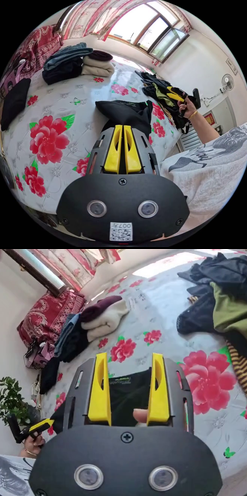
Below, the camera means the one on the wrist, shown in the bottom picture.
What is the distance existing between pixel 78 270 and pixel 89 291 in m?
0.377

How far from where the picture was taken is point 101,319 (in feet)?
1.719

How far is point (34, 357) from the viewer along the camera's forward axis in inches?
35.01

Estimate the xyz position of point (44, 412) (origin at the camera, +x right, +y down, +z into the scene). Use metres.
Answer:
(-0.635, 0.350, 0.698)

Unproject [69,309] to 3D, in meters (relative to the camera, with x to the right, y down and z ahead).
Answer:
(-0.691, -0.777, 1.076)

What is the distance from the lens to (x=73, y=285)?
1073mm

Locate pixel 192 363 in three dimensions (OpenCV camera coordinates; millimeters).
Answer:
(212, -21, 286)

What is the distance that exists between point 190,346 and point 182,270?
2.355ft

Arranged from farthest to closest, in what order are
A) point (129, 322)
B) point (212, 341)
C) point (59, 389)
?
point (59, 389)
point (129, 322)
point (212, 341)

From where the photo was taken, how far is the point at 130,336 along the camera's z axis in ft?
1.604

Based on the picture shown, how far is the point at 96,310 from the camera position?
1.623 ft

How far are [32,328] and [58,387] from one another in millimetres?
748

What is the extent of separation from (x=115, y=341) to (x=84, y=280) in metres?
1.329

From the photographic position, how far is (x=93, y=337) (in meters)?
0.639

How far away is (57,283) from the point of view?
0.904 m

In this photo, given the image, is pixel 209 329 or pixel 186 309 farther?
pixel 186 309

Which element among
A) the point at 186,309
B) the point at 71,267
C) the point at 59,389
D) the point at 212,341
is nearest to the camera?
the point at 212,341

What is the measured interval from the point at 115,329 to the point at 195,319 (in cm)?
42.6

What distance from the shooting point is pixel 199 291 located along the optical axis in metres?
0.316

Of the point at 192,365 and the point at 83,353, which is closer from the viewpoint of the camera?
the point at 192,365

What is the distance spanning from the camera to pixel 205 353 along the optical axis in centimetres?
26.9

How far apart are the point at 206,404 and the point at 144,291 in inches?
30.62

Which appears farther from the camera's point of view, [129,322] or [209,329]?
[129,322]
